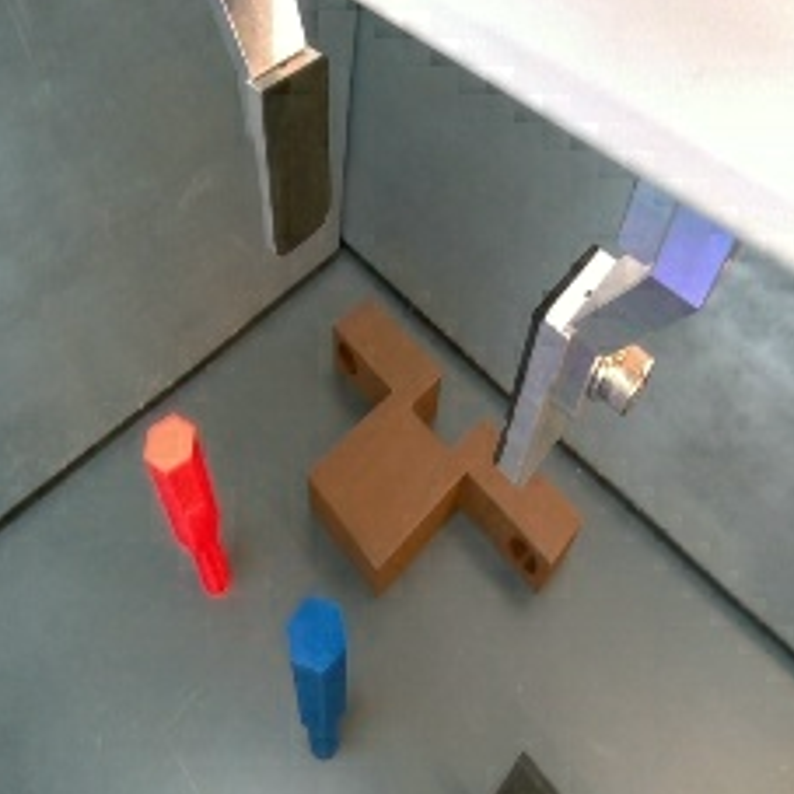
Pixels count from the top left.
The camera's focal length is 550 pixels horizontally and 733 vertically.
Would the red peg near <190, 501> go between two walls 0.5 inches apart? no
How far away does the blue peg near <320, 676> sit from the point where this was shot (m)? 0.19 meters
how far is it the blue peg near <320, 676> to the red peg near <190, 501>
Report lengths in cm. 9 centimeters
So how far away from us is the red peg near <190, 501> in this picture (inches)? 10 inches
